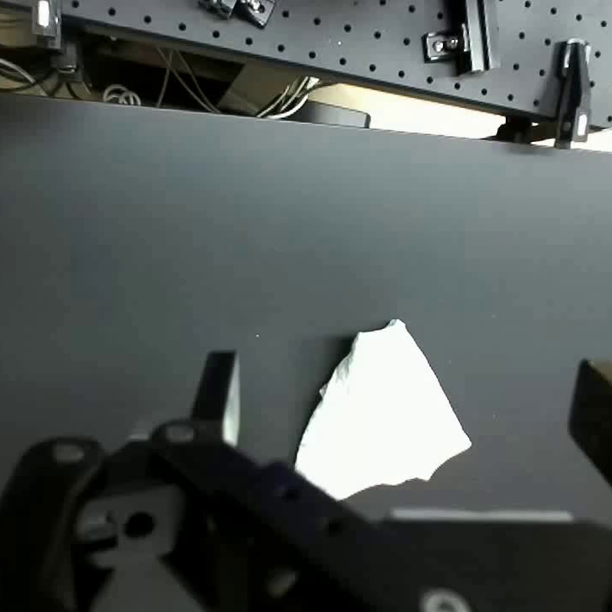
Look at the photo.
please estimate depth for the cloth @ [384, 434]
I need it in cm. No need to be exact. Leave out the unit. 66
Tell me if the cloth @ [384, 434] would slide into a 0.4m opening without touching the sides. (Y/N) Y
